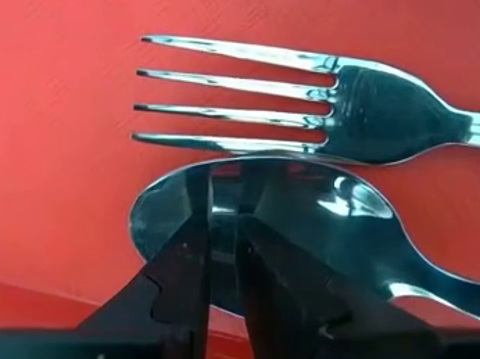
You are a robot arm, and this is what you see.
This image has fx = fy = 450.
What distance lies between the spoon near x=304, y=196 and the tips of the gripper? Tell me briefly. About 2.2 cm from the spoon near x=304, y=196.
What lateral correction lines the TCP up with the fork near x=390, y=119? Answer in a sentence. I'd say 3.7 cm right.
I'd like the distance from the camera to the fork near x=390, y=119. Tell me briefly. Around 10.2 cm.
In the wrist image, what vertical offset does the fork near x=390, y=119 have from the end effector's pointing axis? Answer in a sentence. The fork near x=390, y=119 is 3.0 cm up.
